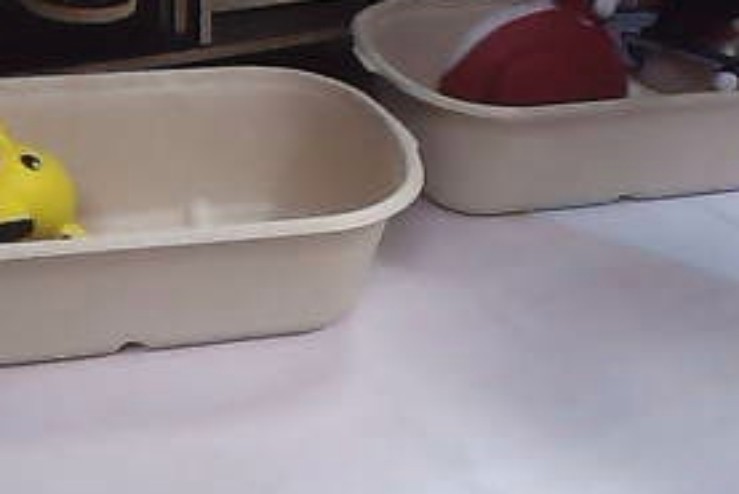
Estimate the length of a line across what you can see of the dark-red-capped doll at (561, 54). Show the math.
Physical size ≈ 5.0 cm
Edge pixels: (505, 22), (626, 91)
Size in the image = √((626 − 505)² + (91 − 22)²) = 139 px
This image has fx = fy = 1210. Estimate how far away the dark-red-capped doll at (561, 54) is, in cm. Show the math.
Distance from the camera = focal length × physical size / size in the image = 1210 × 5.0 / 139 = 43.5 cm
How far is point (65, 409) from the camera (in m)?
0.334
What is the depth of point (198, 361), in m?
0.356
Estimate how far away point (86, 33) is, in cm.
40.3
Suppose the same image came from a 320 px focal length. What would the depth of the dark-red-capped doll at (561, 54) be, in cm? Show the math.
Distance from the camera = focal length × physical size / size in the image = 320 × 5.0 / 139 = 11.5 cm
